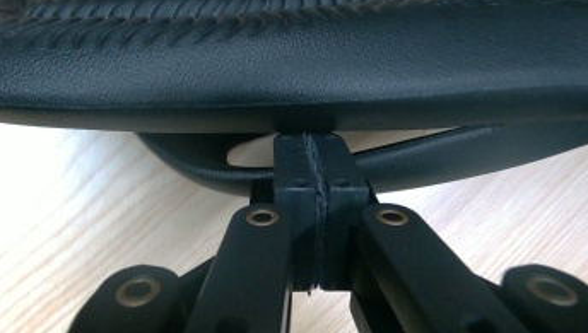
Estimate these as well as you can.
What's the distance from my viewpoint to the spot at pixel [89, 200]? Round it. 16 centimetres
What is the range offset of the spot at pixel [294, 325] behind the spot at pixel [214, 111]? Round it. 8 centimetres
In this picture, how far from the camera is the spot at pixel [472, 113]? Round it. 9 centimetres
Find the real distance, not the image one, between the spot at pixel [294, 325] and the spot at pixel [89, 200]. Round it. 11 centimetres
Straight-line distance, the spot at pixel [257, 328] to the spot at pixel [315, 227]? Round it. 4 centimetres
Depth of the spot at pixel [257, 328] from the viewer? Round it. 5 centimetres
